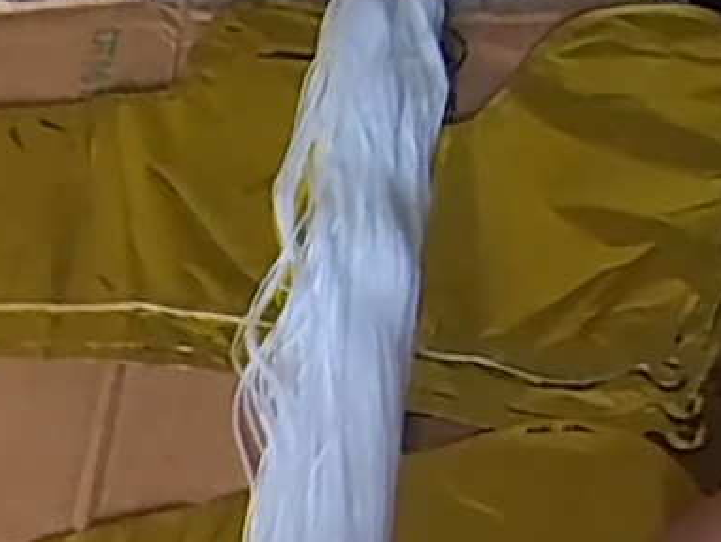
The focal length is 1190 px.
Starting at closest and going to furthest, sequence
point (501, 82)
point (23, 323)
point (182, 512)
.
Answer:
point (182, 512)
point (23, 323)
point (501, 82)

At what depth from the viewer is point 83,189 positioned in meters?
0.521

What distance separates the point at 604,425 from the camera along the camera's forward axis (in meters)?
0.455

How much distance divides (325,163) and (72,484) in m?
0.169

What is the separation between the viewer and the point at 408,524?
439 mm

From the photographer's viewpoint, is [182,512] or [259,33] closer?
[182,512]

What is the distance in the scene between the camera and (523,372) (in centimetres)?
47.1

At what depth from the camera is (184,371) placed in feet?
1.541

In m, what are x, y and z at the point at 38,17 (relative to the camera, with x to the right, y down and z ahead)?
(-0.166, -0.130, 0.614)

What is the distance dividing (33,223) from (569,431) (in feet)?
0.801

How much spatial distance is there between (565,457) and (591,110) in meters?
0.184

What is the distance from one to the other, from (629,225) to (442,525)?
0.162m

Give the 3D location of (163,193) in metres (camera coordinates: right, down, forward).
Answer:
(-0.085, -0.033, 0.513)

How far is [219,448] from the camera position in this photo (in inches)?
17.64

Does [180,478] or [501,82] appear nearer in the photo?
[180,478]

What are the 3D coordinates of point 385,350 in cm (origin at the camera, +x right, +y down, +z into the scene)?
(1.0, 3.0, 45.0)

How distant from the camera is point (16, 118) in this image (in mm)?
556

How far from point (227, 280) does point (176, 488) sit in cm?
9.4

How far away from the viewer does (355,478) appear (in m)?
0.415

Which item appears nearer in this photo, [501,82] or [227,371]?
[227,371]

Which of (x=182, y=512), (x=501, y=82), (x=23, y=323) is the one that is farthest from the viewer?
(x=501, y=82)

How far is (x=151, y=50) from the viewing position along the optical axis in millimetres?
589

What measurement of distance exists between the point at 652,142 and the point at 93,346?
10.37 inches
